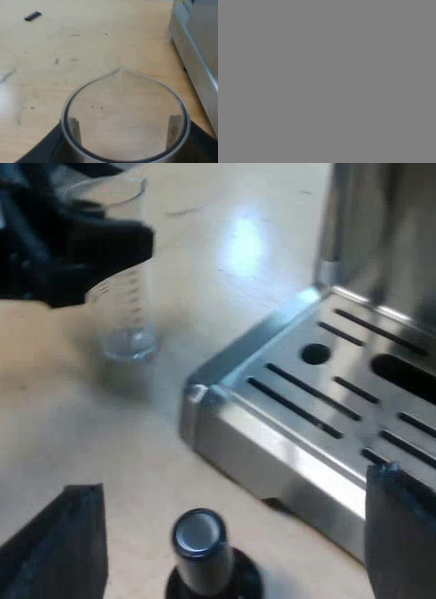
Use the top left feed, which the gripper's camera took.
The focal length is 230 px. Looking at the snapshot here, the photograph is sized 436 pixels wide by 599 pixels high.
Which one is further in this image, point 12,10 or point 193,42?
point 12,10

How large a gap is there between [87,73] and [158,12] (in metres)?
0.21

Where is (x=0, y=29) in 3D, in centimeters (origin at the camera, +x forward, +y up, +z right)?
(36.6, 8.2, -17.2)

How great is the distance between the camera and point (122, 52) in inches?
13.07

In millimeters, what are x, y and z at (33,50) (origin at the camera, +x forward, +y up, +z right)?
(330, 45, -108)

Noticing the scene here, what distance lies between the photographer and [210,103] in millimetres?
217

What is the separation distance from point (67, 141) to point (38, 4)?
1.303ft

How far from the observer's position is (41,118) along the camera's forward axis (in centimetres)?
24.0

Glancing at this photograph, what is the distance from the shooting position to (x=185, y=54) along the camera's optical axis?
11.06 inches

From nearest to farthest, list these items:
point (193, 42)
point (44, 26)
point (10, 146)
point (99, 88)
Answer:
1. point (99, 88)
2. point (10, 146)
3. point (193, 42)
4. point (44, 26)

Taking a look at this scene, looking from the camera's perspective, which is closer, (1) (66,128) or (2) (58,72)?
(1) (66,128)

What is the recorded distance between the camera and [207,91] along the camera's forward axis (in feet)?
0.74

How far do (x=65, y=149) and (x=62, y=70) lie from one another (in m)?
0.21

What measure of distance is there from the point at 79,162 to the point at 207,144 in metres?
0.05

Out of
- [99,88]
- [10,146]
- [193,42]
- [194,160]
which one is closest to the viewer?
[194,160]

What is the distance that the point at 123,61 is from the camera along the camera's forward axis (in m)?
0.32

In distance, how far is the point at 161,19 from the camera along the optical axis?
1.336 feet

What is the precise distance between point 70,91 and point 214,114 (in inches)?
6.19

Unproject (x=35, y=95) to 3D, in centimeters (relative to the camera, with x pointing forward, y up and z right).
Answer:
(26.4, -1.6, -8.5)

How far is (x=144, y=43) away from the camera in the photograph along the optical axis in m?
0.35

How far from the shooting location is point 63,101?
25.8cm

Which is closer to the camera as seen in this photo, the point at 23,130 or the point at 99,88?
the point at 99,88

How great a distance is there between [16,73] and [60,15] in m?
0.16
